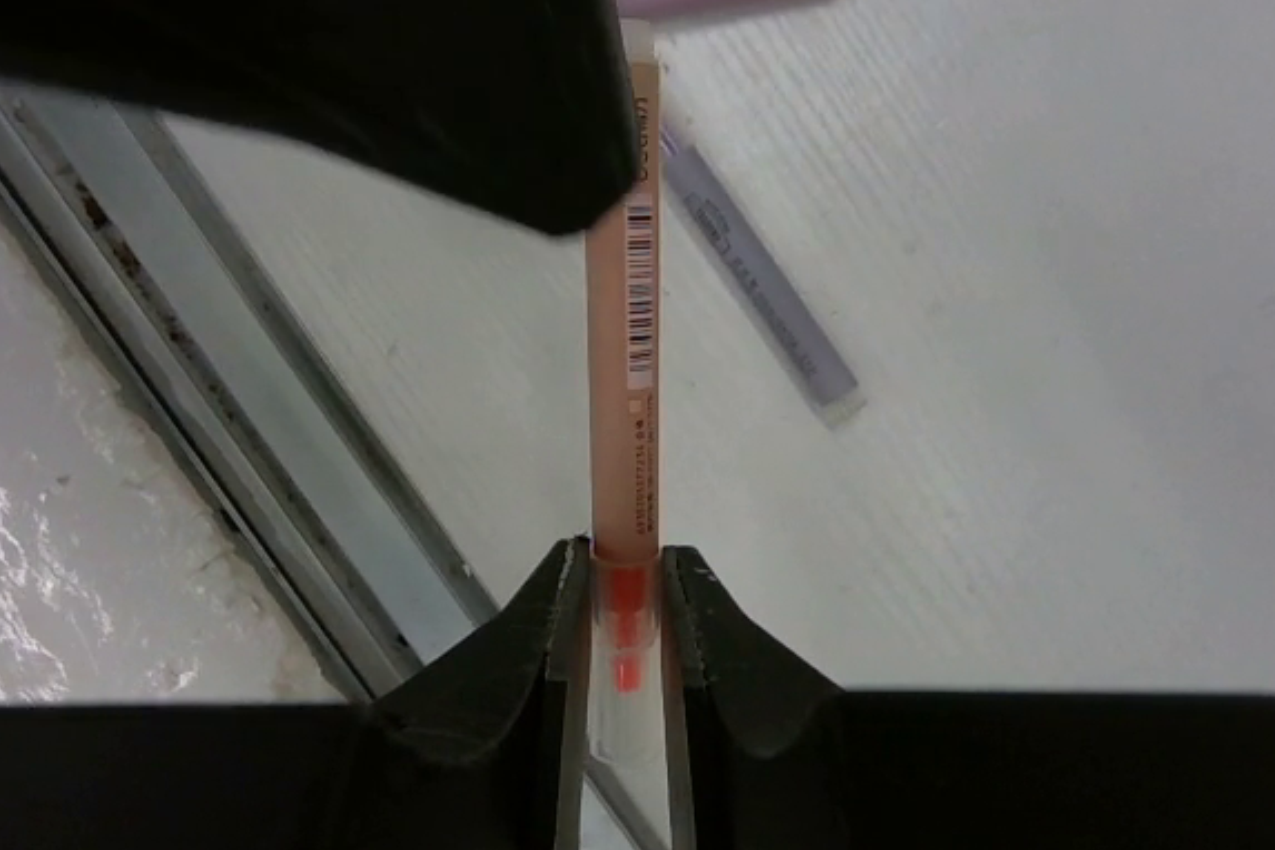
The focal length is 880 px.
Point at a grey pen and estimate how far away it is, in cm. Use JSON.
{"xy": [693, 181], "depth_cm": 23.2}
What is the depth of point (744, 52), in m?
0.229
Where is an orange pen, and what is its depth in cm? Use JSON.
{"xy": [624, 243], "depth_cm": 12.7}
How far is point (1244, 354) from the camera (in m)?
0.227
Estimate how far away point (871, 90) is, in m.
0.228
